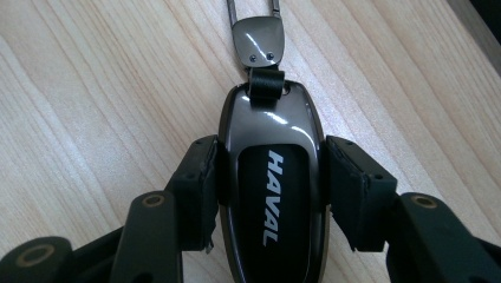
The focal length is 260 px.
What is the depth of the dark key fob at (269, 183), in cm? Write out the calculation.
Physical size ≈ 3.2 cm
Opposite edges: (220, 186), (321, 180)
Size in the image = √((321 − 220)² + (186 − 180)²) = 101 px
Distance = focal length × physical size ÷ size in the image = 260 × 3.2 ÷ 101 = 8.2 cm
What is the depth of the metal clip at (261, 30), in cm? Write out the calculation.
Physical size ≈ 1.7 cm
Opposite edges: (233, 35), (282, 27)
Size in the image = √((282 − 233)² + (35 − 27)²) = 50 px
Distance = focal length × physical size ÷ size in the image = 260 × 1.7 ÷ 50 = 8.8 cm
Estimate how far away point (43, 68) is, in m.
0.11
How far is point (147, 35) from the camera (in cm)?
11.1
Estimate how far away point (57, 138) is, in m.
0.11
